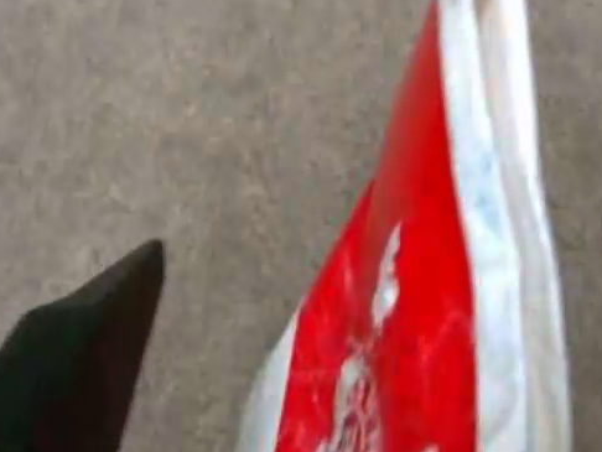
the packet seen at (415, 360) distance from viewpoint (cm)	9.5
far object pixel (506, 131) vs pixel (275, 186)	pixel (275, 186)
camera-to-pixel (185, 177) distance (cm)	19.9
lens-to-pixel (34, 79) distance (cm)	22.7
